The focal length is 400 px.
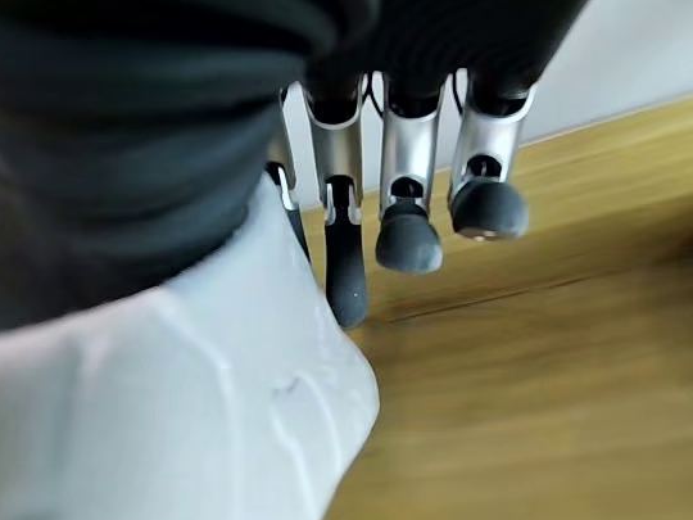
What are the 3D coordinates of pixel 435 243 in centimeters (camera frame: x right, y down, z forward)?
(2.2, -0.4, 10.1)

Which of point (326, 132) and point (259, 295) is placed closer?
point (259, 295)

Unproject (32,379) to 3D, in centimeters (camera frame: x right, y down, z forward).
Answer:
(-3.4, 1.3, 4.2)

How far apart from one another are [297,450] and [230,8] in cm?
6.2

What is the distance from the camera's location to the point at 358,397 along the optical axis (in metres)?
0.110

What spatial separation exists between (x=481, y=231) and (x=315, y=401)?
0.054 meters

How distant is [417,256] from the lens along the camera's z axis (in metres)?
0.095

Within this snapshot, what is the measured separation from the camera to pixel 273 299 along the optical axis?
0.220 ft

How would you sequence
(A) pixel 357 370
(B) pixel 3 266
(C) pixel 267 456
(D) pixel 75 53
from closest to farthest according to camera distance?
(D) pixel 75 53 < (C) pixel 267 456 < (B) pixel 3 266 < (A) pixel 357 370

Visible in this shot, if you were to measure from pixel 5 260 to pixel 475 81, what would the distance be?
0.107 m

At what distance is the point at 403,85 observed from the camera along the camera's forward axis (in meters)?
0.082

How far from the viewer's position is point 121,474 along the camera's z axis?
0.141 feet

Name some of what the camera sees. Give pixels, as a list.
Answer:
- slipper [153,420]

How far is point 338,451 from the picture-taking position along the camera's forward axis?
8.2 centimetres

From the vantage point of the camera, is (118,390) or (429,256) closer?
(118,390)

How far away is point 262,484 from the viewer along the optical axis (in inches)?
2.32

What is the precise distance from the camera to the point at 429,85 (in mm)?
74
